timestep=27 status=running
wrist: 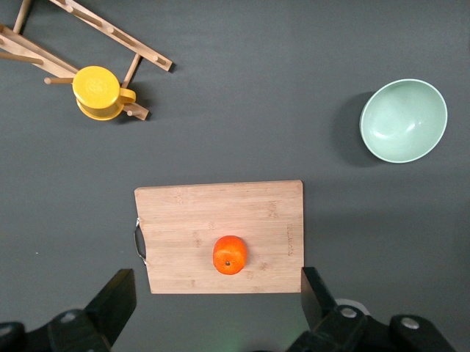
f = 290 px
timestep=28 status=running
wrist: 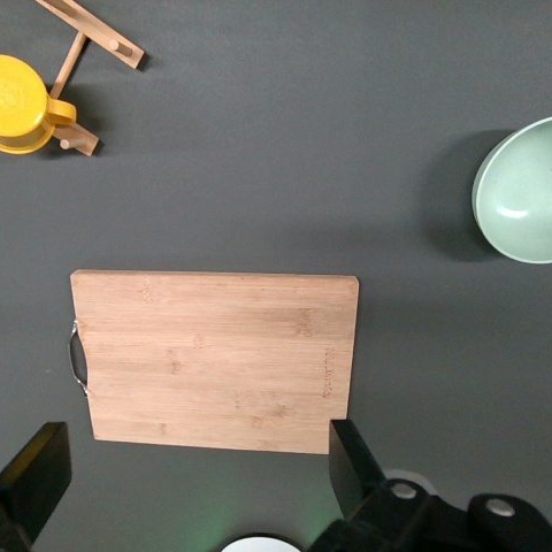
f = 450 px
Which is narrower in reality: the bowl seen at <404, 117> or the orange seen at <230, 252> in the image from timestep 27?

orange

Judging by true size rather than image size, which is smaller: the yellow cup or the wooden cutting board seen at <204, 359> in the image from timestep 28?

yellow cup

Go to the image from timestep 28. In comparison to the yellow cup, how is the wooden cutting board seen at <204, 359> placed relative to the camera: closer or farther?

farther

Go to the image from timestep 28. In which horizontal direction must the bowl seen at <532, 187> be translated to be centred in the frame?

left

